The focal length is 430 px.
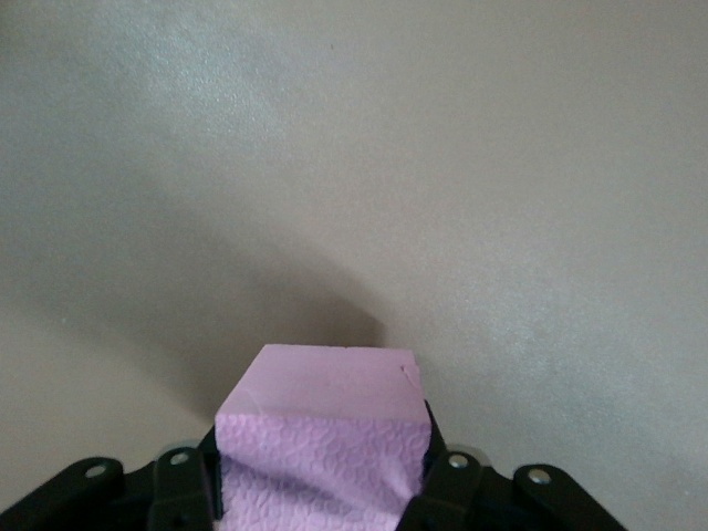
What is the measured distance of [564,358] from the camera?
0.20 metres

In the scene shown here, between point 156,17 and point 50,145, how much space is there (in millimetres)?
70

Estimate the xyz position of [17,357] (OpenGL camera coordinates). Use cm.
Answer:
(-15.4, -4.0, -19.3)

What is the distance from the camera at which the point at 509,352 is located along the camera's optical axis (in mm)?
197

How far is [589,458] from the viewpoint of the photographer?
8.06 inches

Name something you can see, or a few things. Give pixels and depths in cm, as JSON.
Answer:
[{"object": "small matte pink foam cube", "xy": [322, 444], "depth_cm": 11.5}]

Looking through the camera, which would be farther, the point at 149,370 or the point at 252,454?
the point at 149,370

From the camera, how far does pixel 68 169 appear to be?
0.597 feet

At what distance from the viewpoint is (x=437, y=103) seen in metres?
0.18

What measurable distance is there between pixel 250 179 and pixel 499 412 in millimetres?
155

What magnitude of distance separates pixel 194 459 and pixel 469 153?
0.504 feet

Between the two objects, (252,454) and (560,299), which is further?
(560,299)

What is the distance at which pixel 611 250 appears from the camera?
191mm

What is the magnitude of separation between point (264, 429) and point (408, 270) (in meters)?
0.10

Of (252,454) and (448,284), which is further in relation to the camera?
(448,284)

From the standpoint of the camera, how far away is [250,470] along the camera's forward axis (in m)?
0.12

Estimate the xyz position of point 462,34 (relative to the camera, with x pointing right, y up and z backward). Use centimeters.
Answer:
(4.4, 9.8, -17.8)

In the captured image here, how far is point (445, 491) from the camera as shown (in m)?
0.10
